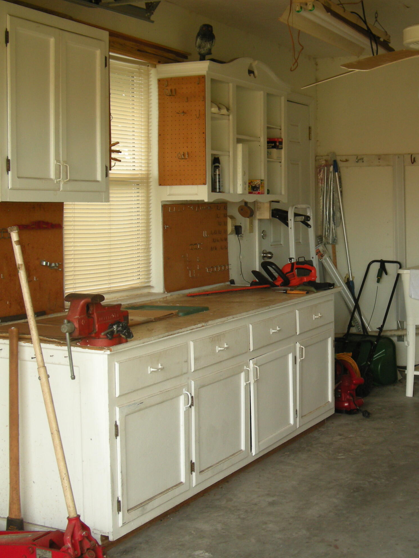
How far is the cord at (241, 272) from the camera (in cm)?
585.7
